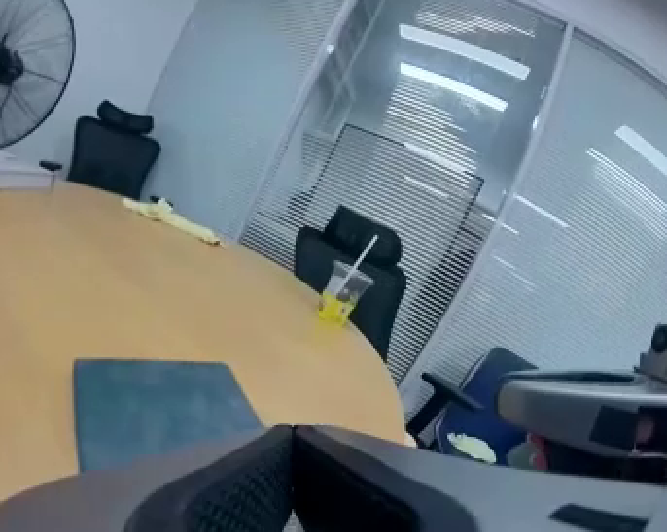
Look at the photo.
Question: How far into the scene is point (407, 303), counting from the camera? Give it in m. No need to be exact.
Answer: Depth: 1.33 m.

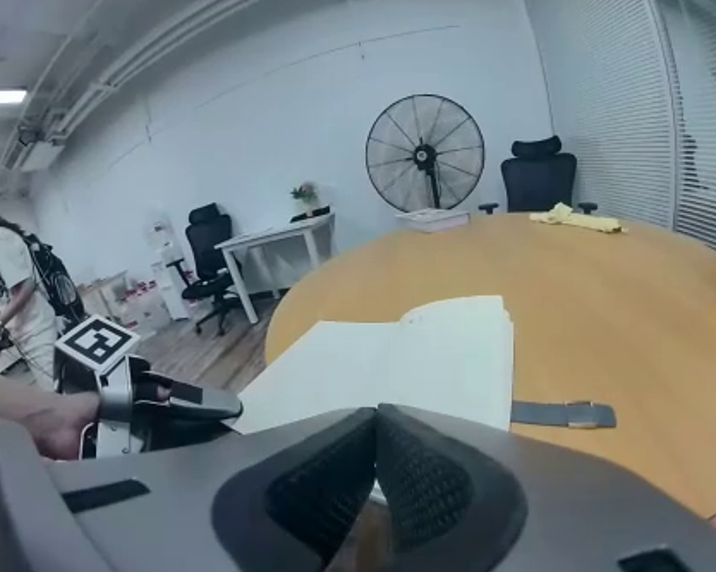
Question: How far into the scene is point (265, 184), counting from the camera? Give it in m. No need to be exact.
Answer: Depth: 2.28 m.

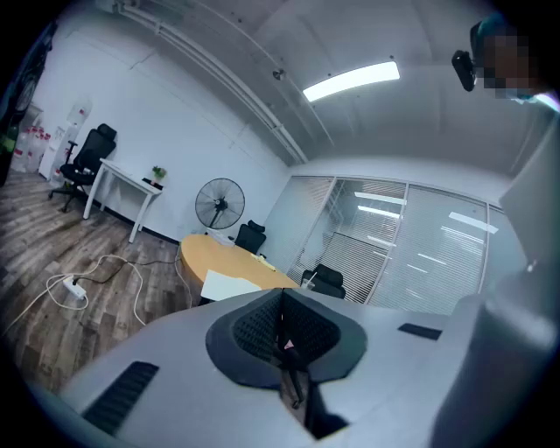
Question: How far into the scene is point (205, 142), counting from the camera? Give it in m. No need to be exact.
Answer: Depth: 1.84 m.

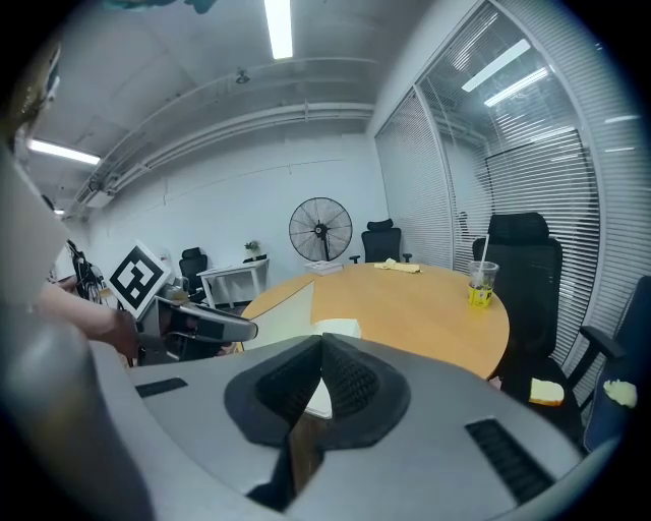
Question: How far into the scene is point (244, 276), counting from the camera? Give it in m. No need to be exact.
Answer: Depth: 2.31 m.

